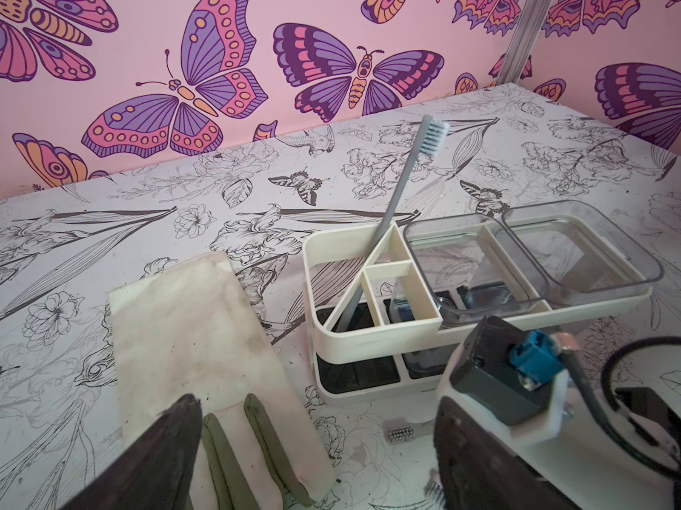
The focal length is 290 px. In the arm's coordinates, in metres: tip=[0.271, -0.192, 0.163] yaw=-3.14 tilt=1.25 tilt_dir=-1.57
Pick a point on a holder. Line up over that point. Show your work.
Holder: pixel (365, 340)
Going straight down, the gripper lands at: (320, 485)
Error right in the image ≈ 0.025 m
Error up in the image ≈ 0.047 m
Image right, in the arm's axes = (cos(yaw), sin(yaw)) = (cos(-3.14), sin(-3.14)) = (-1.000, -0.002)
Image up, in the arm's axes = (-sin(yaw), cos(yaw)) = (0.002, -1.000)
Move = error right × image right + error up × image up = 0.025 × (-1.000, -0.002) + 0.047 × (0.002, -1.000) = (-0.025, -0.047) m
Target = tip + move = (0.271, -0.192) + (-0.025, -0.047) = (0.246, -0.239) m
Distance to move = √((-0.025)² + (-0.047)²) = 0.053 m
Already lined up (within 0.02 m)? 0.053 ≥ 0.02, so no
